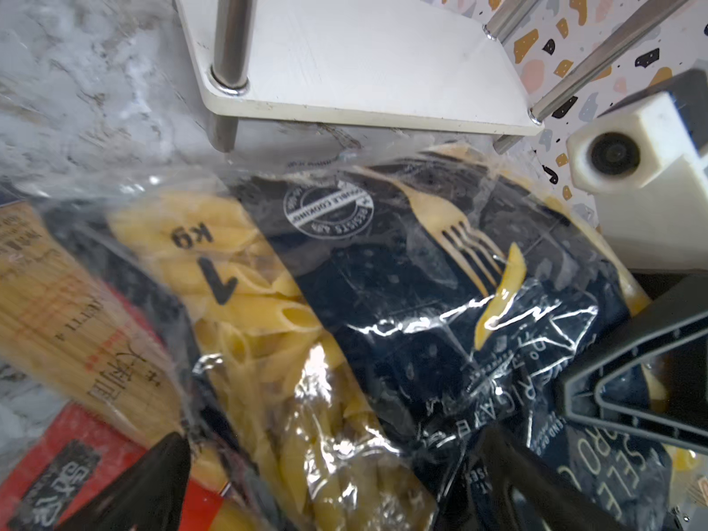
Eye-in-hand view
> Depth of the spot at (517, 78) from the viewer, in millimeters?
About 509 mm from the camera.
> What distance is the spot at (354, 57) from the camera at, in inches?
It's roughly 12.6 in from the lens.
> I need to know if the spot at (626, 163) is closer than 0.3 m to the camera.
yes
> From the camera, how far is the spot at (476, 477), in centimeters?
9.8 cm.
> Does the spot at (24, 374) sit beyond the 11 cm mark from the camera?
yes
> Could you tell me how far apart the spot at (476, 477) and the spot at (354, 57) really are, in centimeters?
About 34.9 cm, straight-line.
